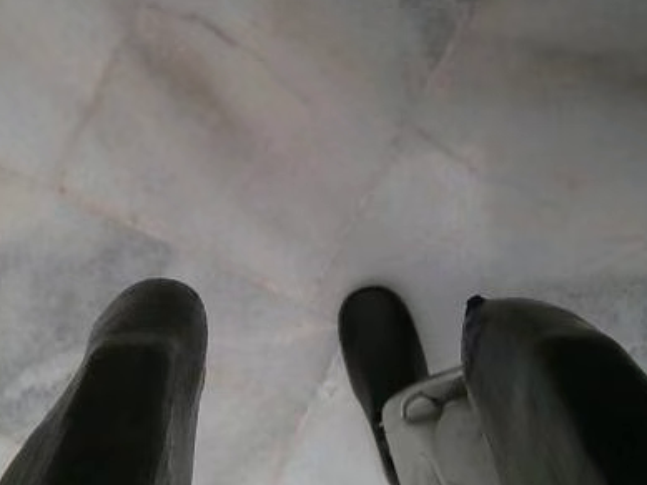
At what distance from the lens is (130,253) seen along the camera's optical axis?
0.655 meters

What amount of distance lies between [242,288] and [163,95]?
0.206 meters

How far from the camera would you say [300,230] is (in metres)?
0.649

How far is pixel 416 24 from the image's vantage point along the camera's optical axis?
25.31 inches

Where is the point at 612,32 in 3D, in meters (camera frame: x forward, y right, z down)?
(0.638, 0.267, -0.195)

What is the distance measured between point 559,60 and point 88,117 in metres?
0.457

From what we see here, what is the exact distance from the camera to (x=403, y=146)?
25.40 inches

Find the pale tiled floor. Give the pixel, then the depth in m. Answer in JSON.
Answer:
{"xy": [233, 98], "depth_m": 0.649}

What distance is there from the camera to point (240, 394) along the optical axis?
2.140ft

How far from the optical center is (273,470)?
65.2cm

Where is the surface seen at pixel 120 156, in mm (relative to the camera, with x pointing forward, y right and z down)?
(654, -203, -85)

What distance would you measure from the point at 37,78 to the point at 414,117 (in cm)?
37.8

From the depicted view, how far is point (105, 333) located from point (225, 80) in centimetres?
60.1

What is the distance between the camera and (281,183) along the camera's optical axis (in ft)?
2.129

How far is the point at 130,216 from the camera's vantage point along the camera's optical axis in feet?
2.147
